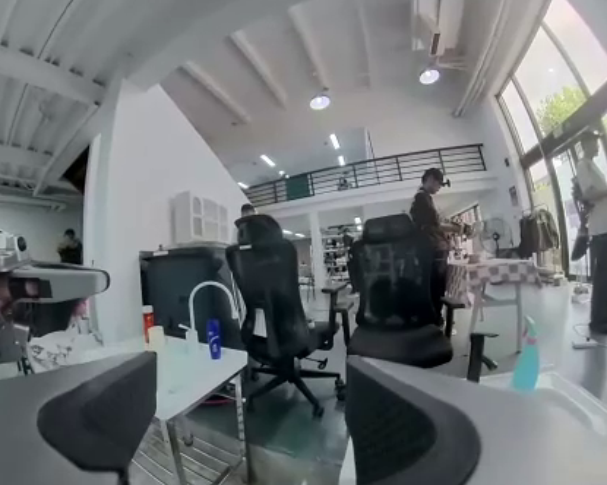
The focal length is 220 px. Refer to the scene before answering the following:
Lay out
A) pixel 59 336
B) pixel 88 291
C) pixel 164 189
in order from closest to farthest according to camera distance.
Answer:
pixel 88 291, pixel 59 336, pixel 164 189

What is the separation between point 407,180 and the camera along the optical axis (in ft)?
20.145

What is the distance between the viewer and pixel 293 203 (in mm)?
6918

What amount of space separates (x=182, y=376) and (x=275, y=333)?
55.3 cm

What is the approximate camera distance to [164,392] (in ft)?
1.866

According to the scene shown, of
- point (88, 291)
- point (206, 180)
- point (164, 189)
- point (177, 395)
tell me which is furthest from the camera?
point (206, 180)

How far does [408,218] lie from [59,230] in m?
5.385

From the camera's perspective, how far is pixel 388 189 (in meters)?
6.286

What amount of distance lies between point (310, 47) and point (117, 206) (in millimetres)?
6078

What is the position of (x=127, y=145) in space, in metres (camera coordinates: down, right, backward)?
(-0.715, -1.185, -1.158)

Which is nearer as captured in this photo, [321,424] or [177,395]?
[177,395]

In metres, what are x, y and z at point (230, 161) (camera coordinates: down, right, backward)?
(-2.988, -2.538, -7.437)

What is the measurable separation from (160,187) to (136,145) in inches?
50.26

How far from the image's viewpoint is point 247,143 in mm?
7276

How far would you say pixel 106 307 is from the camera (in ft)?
3.178

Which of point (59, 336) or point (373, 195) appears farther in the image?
point (373, 195)

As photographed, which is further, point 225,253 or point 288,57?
point 288,57

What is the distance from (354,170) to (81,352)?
23.679 ft

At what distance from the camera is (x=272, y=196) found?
712.4 cm

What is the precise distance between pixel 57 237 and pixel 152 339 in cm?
415.8

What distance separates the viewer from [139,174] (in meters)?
1.254

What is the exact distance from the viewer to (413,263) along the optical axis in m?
1.420

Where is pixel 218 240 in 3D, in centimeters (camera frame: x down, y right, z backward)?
(-3.7, -124.9, -311.1)
